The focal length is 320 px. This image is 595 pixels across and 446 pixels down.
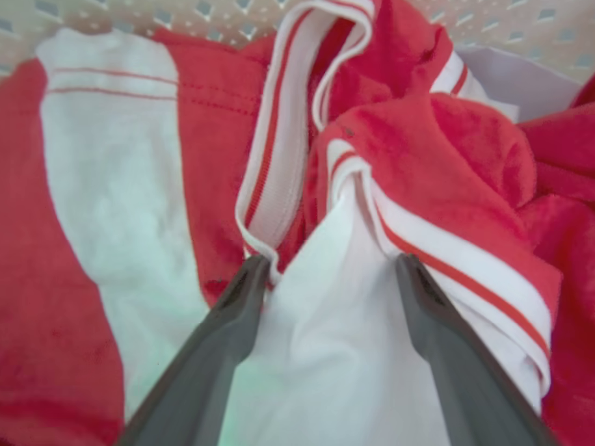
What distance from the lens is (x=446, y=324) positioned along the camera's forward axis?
0.072 metres

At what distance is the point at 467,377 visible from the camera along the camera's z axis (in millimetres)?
62

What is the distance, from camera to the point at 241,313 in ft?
0.260

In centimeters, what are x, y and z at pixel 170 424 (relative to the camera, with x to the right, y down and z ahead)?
(-2.3, 3.7, 5.7)

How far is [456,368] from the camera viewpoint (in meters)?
0.065

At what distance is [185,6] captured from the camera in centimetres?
11.4

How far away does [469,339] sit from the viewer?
2.63 inches

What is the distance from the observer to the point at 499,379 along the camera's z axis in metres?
0.057

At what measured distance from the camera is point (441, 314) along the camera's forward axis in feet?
0.246

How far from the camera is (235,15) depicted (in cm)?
12.2
